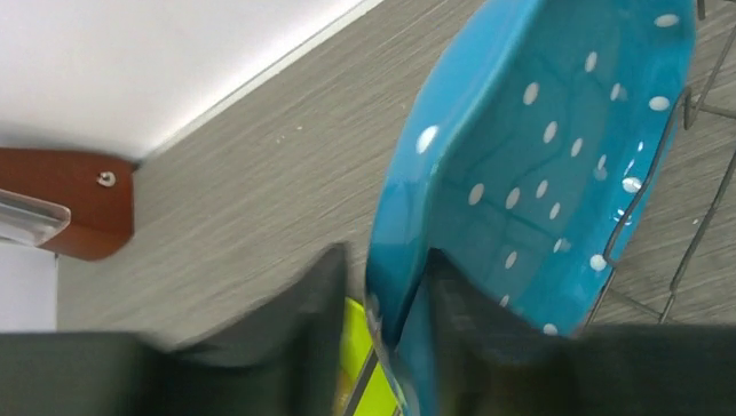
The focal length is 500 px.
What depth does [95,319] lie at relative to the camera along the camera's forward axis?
0.581 m

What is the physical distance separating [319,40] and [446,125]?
0.383m

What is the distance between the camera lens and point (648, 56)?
203mm

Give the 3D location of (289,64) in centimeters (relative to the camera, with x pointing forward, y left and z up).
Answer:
(48.0, 7.6, 13.9)

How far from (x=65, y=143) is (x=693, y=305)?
1.999 feet

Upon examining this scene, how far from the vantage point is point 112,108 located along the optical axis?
0.527 meters

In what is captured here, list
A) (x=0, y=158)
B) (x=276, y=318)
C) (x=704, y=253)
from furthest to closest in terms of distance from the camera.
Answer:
(x=0, y=158) > (x=704, y=253) > (x=276, y=318)

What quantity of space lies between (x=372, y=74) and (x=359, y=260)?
0.157 m

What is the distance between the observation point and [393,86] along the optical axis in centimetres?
40.0

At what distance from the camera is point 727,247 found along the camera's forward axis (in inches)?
9.77

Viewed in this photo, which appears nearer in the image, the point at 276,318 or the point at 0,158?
the point at 276,318

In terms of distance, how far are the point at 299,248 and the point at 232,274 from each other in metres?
0.084

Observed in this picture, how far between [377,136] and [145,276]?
313mm

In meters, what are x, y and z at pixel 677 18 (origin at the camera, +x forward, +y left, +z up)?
(0.184, -0.121, 0.074)

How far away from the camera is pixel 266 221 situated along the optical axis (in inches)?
17.81

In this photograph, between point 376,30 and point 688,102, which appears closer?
point 688,102

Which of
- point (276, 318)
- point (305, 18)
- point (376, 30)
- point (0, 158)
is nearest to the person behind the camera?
point (276, 318)

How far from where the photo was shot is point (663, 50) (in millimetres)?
200

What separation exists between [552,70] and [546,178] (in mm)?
46

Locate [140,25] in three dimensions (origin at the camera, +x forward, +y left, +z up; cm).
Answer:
(43.5, 19.8, 16.0)

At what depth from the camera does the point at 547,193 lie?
200 mm

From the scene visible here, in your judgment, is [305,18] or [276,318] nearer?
[276,318]

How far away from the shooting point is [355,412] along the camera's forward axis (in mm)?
352
